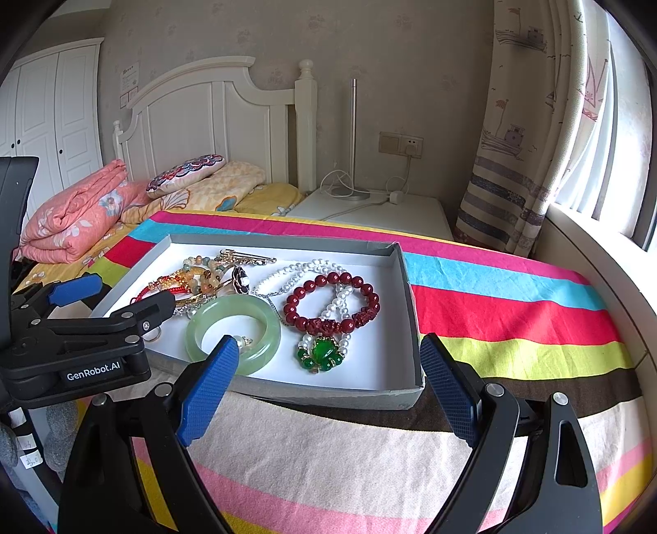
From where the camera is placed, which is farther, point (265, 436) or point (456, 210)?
point (456, 210)

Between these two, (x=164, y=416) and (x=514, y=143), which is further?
(x=514, y=143)

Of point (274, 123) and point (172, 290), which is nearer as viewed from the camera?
point (172, 290)

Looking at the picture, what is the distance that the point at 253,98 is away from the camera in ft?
2.895

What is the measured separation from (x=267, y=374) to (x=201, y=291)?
11.8 centimetres

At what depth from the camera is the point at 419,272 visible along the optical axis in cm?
27.7

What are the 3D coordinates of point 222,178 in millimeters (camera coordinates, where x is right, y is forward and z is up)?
(-426, 894, 367)

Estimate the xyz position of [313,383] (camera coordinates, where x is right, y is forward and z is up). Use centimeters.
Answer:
(-1.1, 16.4, -7.8)

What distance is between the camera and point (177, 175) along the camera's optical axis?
2.620 feet

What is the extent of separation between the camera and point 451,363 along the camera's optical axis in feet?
0.276

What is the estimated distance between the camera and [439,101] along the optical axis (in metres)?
0.746

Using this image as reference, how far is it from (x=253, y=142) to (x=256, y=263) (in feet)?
3.165

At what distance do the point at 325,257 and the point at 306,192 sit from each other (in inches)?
33.05

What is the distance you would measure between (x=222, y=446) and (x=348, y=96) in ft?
3.573

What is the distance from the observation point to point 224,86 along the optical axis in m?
0.865

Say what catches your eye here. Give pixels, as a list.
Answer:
- jade bangle [233,334]

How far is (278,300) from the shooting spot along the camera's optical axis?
0.233m

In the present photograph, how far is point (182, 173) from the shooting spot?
80.8cm
